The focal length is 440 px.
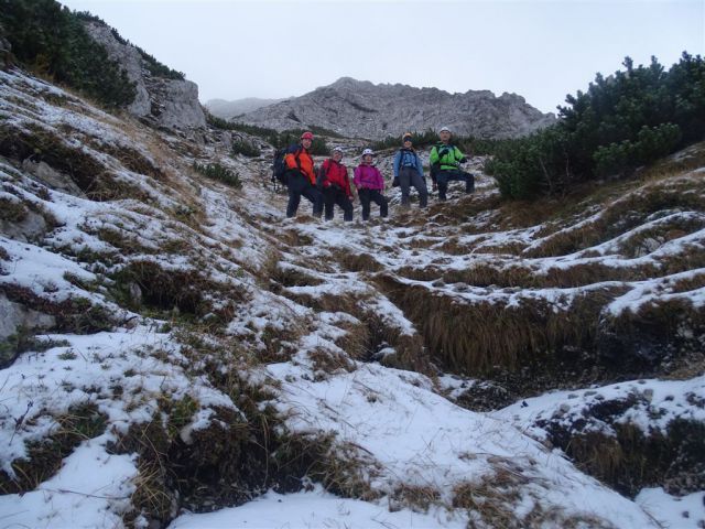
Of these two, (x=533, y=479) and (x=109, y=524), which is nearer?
(x=109, y=524)

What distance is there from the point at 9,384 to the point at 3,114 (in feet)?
12.8

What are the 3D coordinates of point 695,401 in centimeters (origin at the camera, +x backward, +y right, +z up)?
(-330, 257, -103)

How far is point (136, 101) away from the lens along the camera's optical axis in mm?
16016

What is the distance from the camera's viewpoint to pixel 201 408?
2645 mm

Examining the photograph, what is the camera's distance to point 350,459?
2.78 meters

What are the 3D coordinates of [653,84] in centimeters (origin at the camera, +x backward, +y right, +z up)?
(-880, 601, 359)

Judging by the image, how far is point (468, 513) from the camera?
8.09ft

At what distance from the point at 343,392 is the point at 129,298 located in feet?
6.48

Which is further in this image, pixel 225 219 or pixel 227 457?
pixel 225 219

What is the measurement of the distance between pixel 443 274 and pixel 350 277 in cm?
144

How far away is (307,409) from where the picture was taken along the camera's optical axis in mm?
3102

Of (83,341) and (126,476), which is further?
(83,341)

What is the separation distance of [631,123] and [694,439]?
23.2 ft

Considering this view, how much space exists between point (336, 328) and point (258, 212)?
5721 mm

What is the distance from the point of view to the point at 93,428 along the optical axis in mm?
2273

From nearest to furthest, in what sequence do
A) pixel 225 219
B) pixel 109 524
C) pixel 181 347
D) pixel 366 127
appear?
1. pixel 109 524
2. pixel 181 347
3. pixel 225 219
4. pixel 366 127

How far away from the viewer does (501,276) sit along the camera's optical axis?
6199 millimetres

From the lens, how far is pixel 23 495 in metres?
1.89

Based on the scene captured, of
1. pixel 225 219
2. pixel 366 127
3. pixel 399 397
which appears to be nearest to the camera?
pixel 399 397

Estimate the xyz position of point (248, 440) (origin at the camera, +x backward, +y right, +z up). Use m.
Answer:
(-2.72, -0.64, -1.09)

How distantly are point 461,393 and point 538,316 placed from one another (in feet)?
4.21

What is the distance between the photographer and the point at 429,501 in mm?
2516
